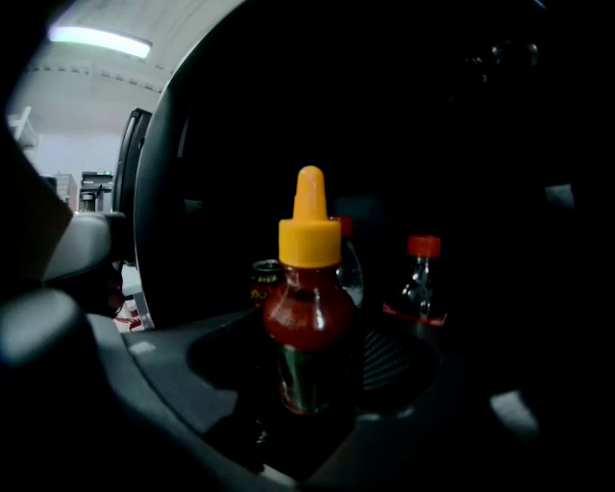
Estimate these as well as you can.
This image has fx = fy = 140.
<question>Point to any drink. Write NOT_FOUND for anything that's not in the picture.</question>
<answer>(308, 316)</answer>
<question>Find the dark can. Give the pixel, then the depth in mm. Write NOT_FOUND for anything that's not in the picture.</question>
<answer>(267, 282), 169 mm</answer>
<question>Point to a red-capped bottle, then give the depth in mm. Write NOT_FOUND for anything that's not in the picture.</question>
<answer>(421, 280), 100 mm</answer>
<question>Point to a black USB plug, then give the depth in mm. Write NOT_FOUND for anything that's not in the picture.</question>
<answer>NOT_FOUND</answer>
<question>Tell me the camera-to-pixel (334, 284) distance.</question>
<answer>70 mm</answer>
